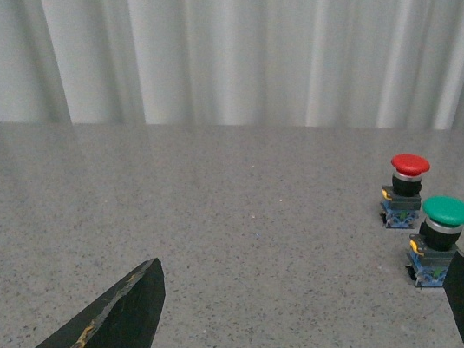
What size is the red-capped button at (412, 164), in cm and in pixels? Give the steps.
Actual size: about 3.6 cm
Opposite edges: (393, 164), (429, 164)
Size in the image = 429 - 393 = 36 px
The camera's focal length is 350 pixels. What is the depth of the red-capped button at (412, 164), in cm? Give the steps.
Distance = focal length * actual size / size in the image = 350 * 3.6 / 36 = 35.0 cm
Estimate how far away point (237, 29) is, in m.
0.600
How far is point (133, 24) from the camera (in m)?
0.591
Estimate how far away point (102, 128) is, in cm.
65.1
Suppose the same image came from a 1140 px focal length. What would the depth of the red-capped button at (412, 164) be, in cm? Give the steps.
Distance = focal length * actual size / size in the image = 1140 * 3.6 / 36 = 114.0 cm
